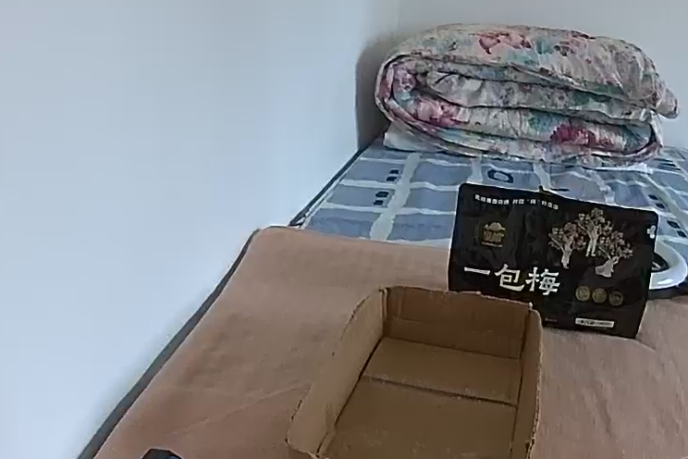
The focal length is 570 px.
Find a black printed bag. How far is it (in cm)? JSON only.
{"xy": [553, 272], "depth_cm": 64.7}
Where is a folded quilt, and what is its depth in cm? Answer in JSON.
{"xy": [525, 106], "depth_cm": 133.0}
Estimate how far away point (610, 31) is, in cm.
162.5
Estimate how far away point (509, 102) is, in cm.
132.7
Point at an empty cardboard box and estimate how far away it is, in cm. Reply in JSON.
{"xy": [423, 415], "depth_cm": 50.9}
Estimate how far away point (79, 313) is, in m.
0.43
